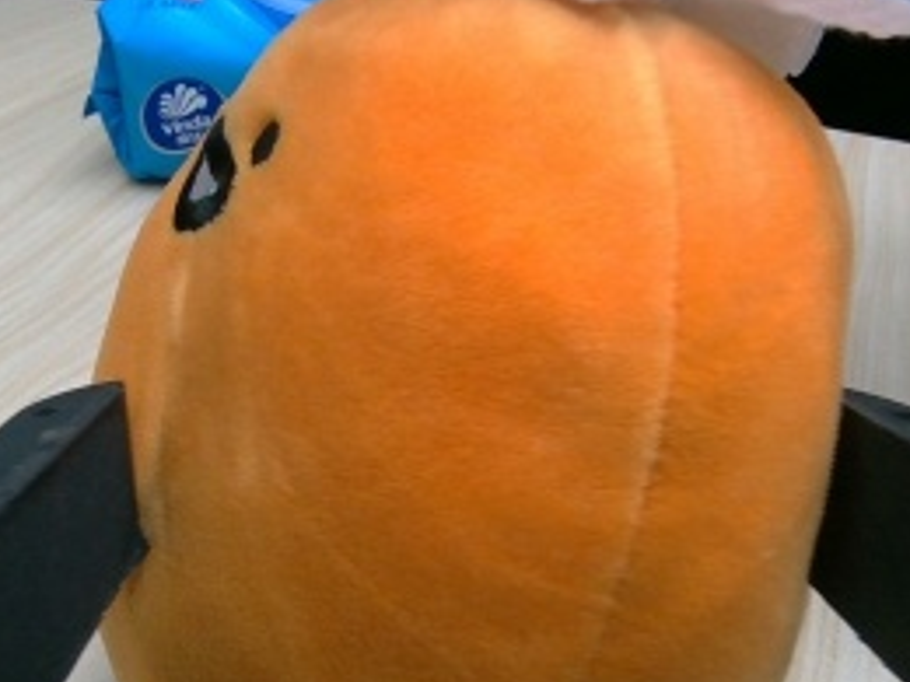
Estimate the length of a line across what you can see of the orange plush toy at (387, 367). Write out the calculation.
Physical span ≈ 8.4 cm
Edge pixels: (99, 367), (838, 367)
Apparent span = 838 - 99 = 739 px
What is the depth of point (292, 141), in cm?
7.4
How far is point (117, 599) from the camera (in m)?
0.09
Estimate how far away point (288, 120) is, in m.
0.08
